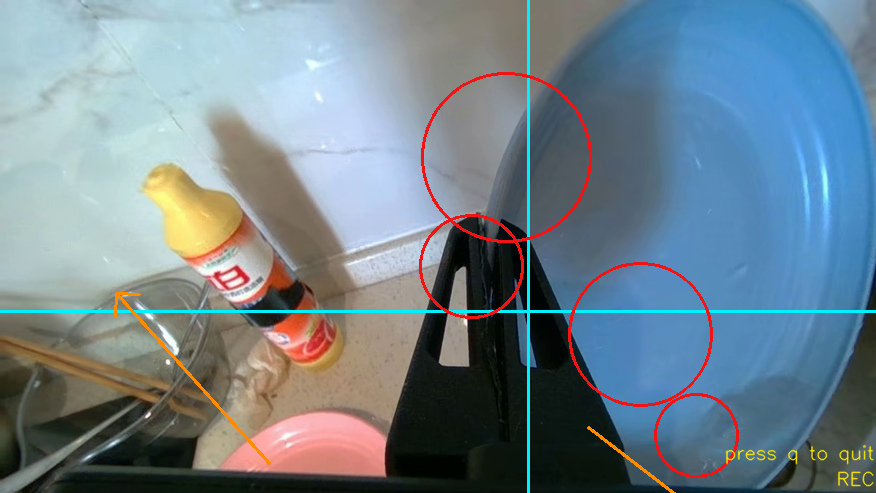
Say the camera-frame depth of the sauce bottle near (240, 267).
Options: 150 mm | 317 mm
317 mm
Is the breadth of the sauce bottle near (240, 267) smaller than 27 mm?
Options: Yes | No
No
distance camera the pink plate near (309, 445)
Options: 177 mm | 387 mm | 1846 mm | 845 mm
387 mm
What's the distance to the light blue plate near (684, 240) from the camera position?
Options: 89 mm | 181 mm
181 mm
